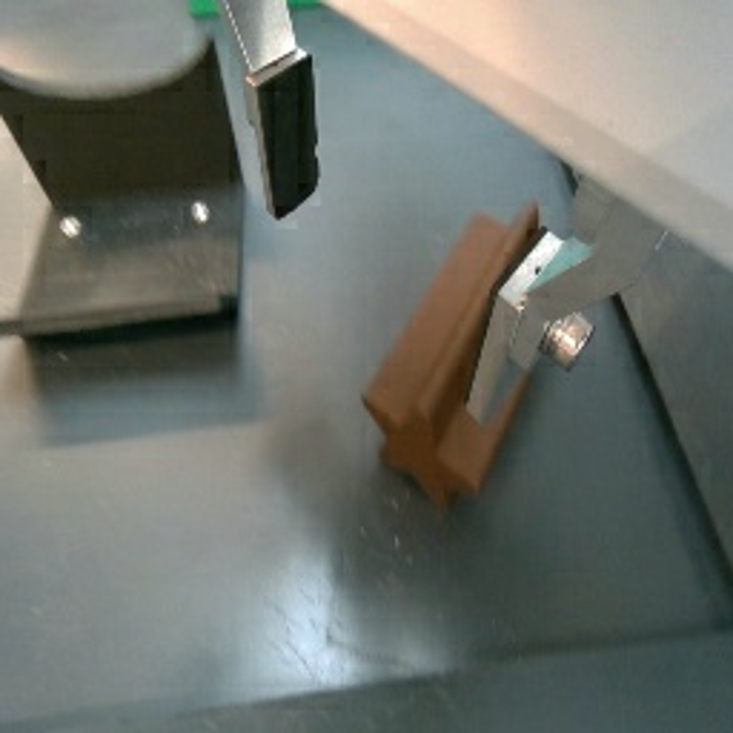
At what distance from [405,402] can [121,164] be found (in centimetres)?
20.4

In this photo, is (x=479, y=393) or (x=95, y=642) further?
(x=95, y=642)

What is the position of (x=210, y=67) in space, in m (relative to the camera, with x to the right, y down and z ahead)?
(-0.078, -0.118, 0.233)

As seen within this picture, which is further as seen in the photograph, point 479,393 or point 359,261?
point 359,261

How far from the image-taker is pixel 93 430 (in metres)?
0.22

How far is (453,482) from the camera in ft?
0.57

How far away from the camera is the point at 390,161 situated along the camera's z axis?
0.971ft

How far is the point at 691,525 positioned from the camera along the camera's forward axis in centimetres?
19.2

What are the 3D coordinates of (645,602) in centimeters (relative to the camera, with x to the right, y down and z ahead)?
(11.7, 7.2, 18.0)

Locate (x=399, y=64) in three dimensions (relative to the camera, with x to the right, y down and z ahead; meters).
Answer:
(0.032, -0.175, 0.344)

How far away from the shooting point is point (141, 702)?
169 mm

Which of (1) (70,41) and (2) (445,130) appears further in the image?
(1) (70,41)

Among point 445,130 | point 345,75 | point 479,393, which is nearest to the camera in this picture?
point 479,393

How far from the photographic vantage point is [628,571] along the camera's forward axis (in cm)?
18.5

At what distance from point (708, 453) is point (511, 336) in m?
0.14

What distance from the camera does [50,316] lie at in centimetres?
19.9

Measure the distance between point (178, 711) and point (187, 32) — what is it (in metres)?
0.38

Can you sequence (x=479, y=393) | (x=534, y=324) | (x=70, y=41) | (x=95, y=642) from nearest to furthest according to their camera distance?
(x=534, y=324) < (x=479, y=393) < (x=95, y=642) < (x=70, y=41)

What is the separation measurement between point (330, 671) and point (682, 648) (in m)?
0.13

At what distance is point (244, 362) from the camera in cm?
23.2

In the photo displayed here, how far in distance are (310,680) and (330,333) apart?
0.407 ft

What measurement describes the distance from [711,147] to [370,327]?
0.613 ft

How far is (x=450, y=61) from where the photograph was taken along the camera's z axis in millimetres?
76
